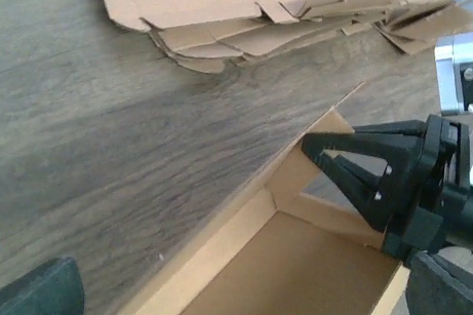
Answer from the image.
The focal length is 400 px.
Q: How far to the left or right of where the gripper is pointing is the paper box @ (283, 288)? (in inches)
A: right by 1.1 in
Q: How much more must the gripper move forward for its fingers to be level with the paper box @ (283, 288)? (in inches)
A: approx. 5.4 in
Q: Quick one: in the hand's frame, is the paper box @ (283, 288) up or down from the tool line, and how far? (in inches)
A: down by 5.7 in
